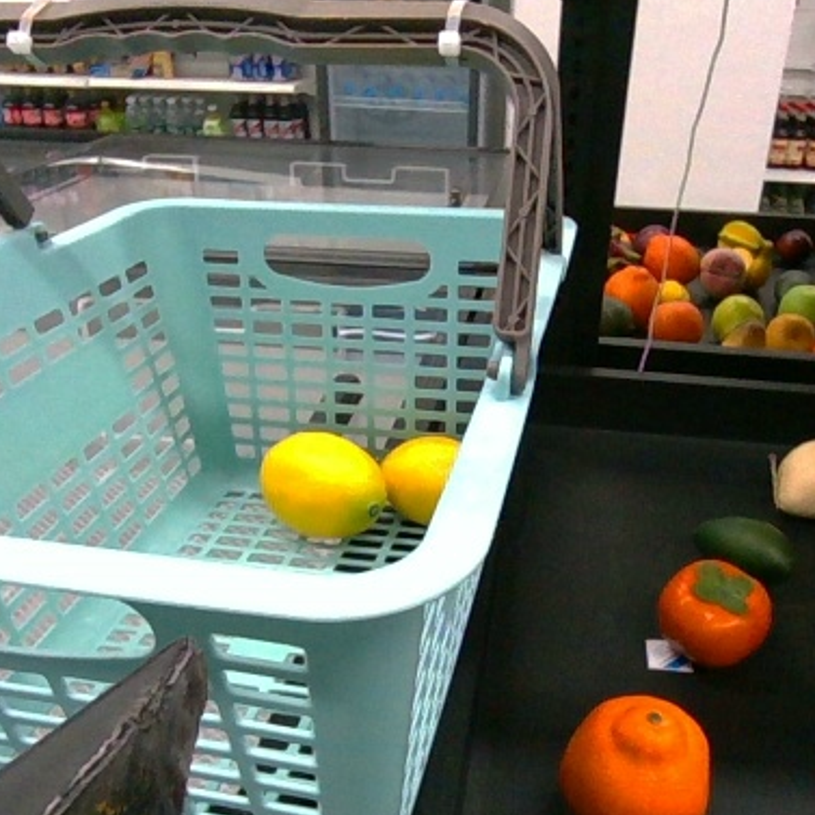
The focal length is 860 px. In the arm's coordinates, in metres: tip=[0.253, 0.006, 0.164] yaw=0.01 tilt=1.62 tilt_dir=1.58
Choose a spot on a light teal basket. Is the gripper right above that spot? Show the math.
Light teal basket: at (31, 424)
Going straight down, the gripper lands: below the image
Gap right in the image ≈ -0.227 m
Gap up in the image ≈ 0.324 m
Image right, in the arm's axes = (cos(yaw), sin(yaw)) = (cos(0.01), sin(0.01)) = (1.000, 0.010)
Image up, in the arm's axes = (-sin(yaw), cos(yaw)) = (-0.010, 1.000)
Move = gap right × image right + gap up × image up = -0.227 × (1.000, 0.010) + 0.324 × (-0.010, 1.000) = (-0.230, 0.322) m
New position = tip + move = (0.253, 0.006) + (-0.230, 0.322) = (0.023, 0.328) m
Distance to move = √((-0.230)² + 0.322²) = 0.396 m
Lined up (within 0.02 m)? 0.396 ≥ 0.02, so no
